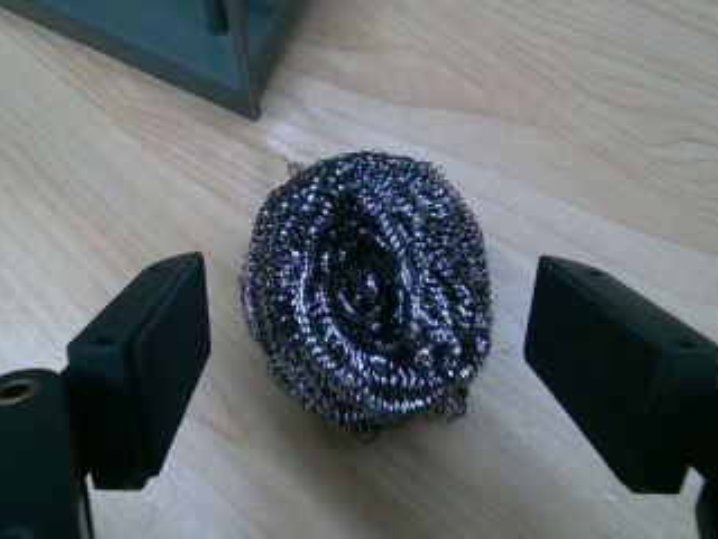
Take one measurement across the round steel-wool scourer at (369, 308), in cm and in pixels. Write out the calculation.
Physical size: about 6.0 cm
Edges: (338, 156), (394, 424)
Apparent size = sqrt((394 - 338)^2 + (424 - 156)^2) = 274 px
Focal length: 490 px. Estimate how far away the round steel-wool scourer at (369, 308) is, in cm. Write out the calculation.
Distance from the camera = focal length * physical size / apparent size = 490 * 6.0 / 274 = 10.7 cm
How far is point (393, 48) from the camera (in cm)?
17.3
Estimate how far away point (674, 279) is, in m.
0.145
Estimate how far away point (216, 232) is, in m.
0.152
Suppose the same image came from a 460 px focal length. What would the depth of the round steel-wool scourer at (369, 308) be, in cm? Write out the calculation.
Distance from the camera = focal length * physical size / apparent size = 460 * 6.0 / 274 = 10.1 cm
